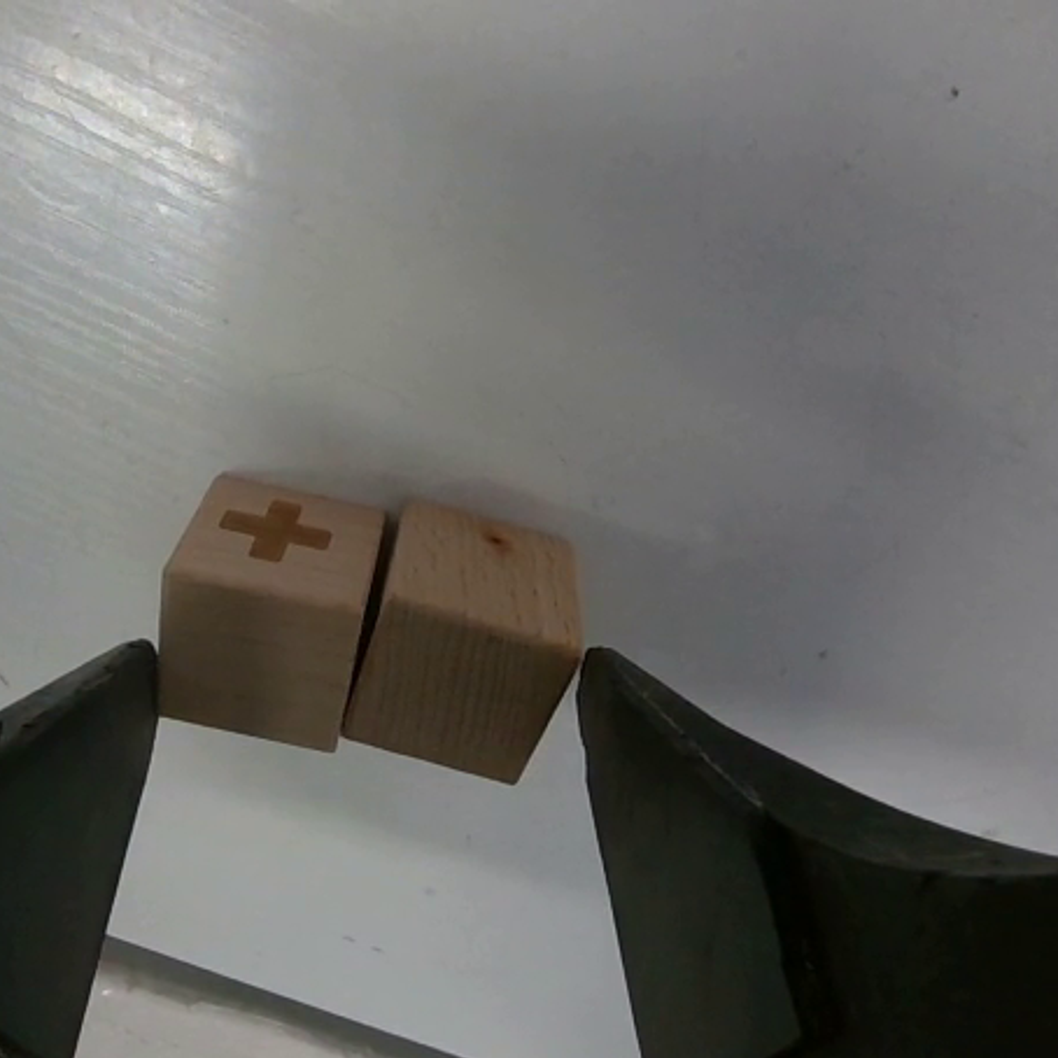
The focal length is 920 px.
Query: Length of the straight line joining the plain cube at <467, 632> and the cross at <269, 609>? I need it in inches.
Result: The distance is about 1in.
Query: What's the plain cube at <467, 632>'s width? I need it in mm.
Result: Looks like 29mm.
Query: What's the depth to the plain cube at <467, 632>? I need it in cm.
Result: Estimated at 13cm.
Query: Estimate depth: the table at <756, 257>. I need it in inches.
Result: 5in or so.
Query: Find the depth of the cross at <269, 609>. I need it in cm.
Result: About 13cm.
